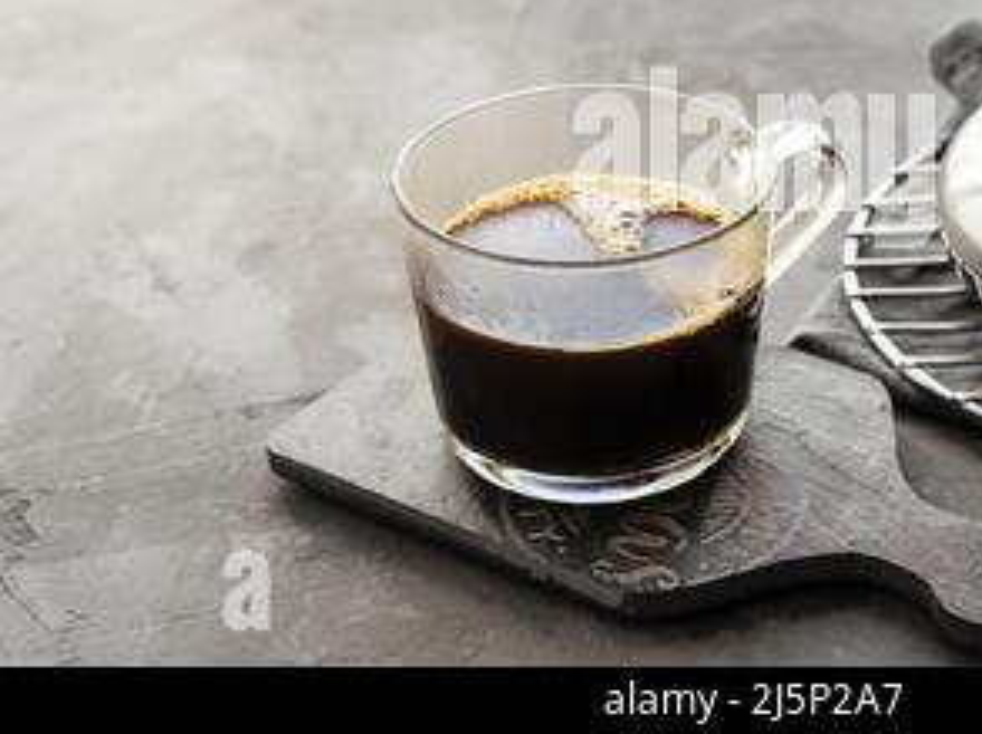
Next, the distance between the dark wooden serving board at pixel 712,524 and the glass coffee cup at pixel 601,279. (Unit: meters) Format: JSON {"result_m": 0.062}
Next, the distance between point 574,296 and point 31,561. (Unit: meters) Format: JSON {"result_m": 0.140}
Next, the distance between point 410,564 and point 333,112. (Unit: meters) Format: JSON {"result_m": 0.231}
